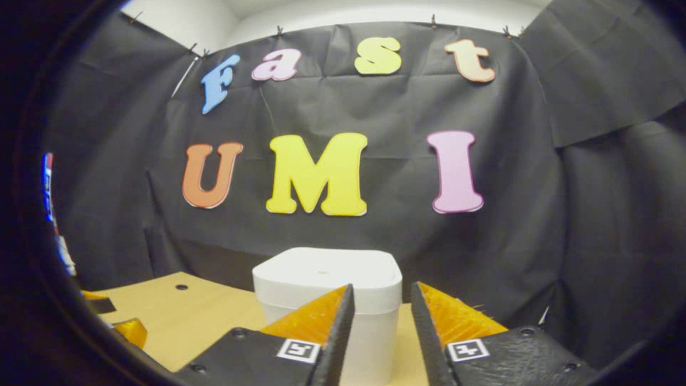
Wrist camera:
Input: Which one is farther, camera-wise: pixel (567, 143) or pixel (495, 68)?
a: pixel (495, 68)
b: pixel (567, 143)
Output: a
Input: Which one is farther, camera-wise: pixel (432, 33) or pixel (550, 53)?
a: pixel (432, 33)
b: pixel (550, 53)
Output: a
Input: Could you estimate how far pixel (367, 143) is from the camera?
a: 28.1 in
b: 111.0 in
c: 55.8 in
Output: a
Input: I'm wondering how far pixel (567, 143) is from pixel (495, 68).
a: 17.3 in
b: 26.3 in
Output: a
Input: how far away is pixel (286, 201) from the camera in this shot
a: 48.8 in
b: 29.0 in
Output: b
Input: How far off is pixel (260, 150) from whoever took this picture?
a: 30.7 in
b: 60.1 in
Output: a
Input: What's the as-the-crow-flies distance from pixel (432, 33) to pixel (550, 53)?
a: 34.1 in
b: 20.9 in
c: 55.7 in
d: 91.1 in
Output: b
